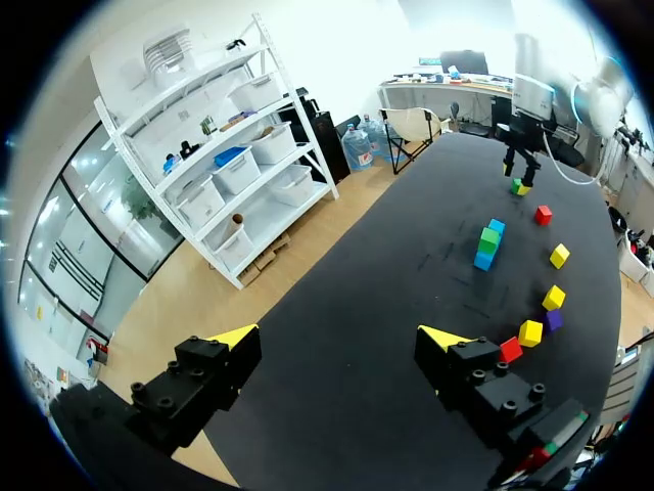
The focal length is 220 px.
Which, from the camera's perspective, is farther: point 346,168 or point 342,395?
point 346,168

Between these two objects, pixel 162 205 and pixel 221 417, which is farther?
pixel 162 205

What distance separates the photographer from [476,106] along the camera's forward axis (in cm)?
192.2

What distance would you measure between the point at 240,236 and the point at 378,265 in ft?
4.015

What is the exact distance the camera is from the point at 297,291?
0.412 metres

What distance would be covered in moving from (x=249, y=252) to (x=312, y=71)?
1900 mm

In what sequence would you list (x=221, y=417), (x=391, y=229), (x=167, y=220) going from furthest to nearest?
(x=167, y=220), (x=391, y=229), (x=221, y=417)

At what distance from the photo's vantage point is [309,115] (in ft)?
5.352

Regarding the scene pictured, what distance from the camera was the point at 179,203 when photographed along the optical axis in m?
1.022

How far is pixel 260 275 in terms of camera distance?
1.539m

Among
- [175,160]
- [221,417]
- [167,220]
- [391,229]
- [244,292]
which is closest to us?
[221,417]

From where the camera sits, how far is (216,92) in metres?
1.137

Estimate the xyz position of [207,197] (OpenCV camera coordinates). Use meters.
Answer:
(-0.781, -0.316, 1.111)

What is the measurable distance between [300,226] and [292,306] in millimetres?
1417

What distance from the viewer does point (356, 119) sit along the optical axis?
219.4 centimetres

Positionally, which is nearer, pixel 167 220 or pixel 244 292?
pixel 244 292

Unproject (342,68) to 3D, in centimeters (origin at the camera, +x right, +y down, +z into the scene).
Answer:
(6.8, -206.9, 179.9)

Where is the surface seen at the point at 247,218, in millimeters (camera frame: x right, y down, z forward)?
(-795, -283, 1796)

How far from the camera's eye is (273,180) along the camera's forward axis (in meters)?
1.625

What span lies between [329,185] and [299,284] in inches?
58.59

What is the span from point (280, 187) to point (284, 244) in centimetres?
45.2

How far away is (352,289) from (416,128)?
153.0 cm

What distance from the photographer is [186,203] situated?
3.334 ft
